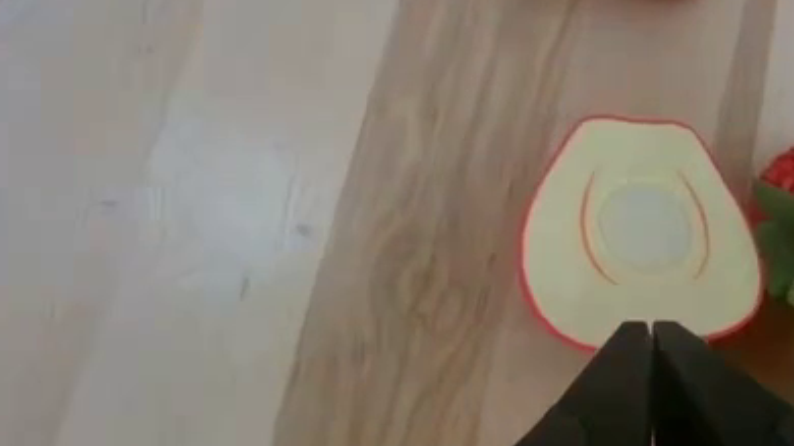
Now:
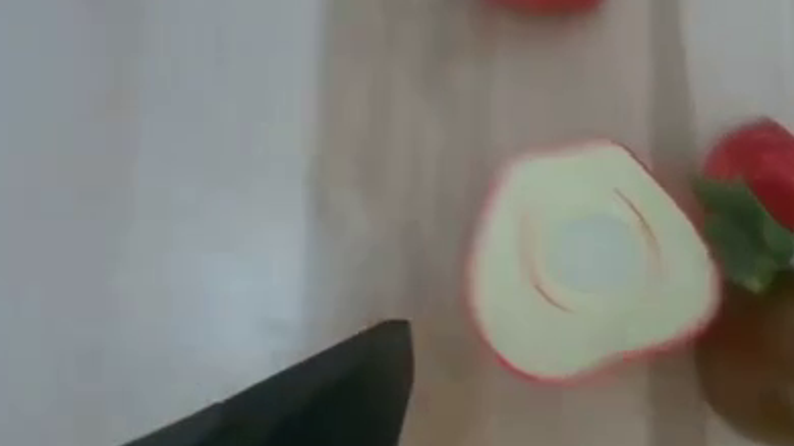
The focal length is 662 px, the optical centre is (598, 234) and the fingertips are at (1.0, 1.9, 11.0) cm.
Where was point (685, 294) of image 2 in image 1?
[726, 291]
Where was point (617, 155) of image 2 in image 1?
[688, 140]
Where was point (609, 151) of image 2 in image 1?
[681, 134]
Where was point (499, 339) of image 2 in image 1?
[540, 290]
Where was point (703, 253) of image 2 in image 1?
[752, 256]
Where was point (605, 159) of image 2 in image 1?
[675, 140]
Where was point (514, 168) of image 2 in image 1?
[587, 123]
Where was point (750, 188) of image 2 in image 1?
out of view
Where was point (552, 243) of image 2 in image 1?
[609, 207]
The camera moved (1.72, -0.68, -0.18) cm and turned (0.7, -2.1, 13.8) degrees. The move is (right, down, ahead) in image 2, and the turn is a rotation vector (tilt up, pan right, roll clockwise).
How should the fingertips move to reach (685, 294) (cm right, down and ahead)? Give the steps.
Match in image 1: (726, 291)
Lens distortion: small
Corrected for the turn = (726, 291) rotated by (-0.7, 2.1, -13.8) degrees = (762, 264)
Parallax in x = 762 − 685 = 77 px
Pixels from centre = 762 − 598 = 164 px
Depth = (focal length × move right − pixels from centre × move ahead) / parallax = (662 × 1.72 − 164 × (-0.18)) / 77 = (1138.64 − (-29.52)) / 77 = 1168.16 / 77 = 15.2 cm
Right of the camera = (x − centre x) × depth / focal length = (685 − 598) × 15.2 / 662 = 2.0 cm
Down from the camera = (y − centre y) × depth / focal length = (294 − 234) × 15.2 / 662 = 1.4 cm
Offset = (right, down, depth) − fingertips = (2.0, 1.4, 15.2) − (1.0, 1.9, 11.0) = (1.0, -0.5, 4.2) cm
Between the fingers? no
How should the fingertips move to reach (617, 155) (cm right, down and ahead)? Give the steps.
Match in image 1: (688, 140)
Lens distortion: small
Corrected for the turn = (688, 140) rotated by (-0.7, 2.1, -13.8) degrees = (688, 126)
Parallax in x = 688 − 617 = 71 px
Pixels from centre = 688 − 598 = 90 px
Depth = (focal length × move right − pixels from centre × move ahead) / parallax = (662 × 1.72 − 90 × (-0.18)) / 71 = (1138.64 − (-16.2)) / 71 = 1154.84 / 71 = 16.3 cm
Right of the camera = (x − centre x) × depth / focal length = (617 − 598) × 16.3 / 662 = 0.5 cm
Down from the camera = (y − centre y) × depth / focal length = (155 − 234) × 16.3 / 662 = -1.9 cm
Offset = (right, down, depth) − fingertips = (0.5, -1.9, 16.3) − (1.0, 1.9, 11.0) = (-0.5, -3.8, 5.3) cm
Between the fingers? no
